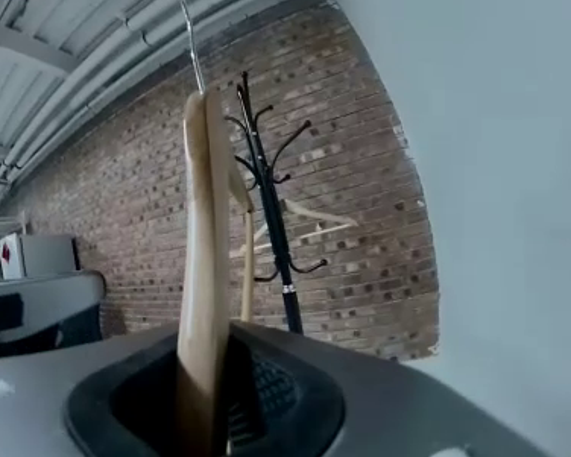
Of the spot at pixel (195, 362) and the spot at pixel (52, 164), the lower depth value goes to the spot at pixel (195, 362).
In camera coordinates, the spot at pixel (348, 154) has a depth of 43.5 inches.
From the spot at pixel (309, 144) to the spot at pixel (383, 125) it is 14.6 inches.
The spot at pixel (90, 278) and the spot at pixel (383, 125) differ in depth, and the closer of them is the spot at pixel (90, 278).
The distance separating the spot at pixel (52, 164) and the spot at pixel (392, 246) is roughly 121.0 inches.
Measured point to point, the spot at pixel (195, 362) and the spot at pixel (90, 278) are 4.1 inches apart.
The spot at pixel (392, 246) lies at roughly 43.6 inches from the camera.
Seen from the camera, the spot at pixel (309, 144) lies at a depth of 44.6 inches.
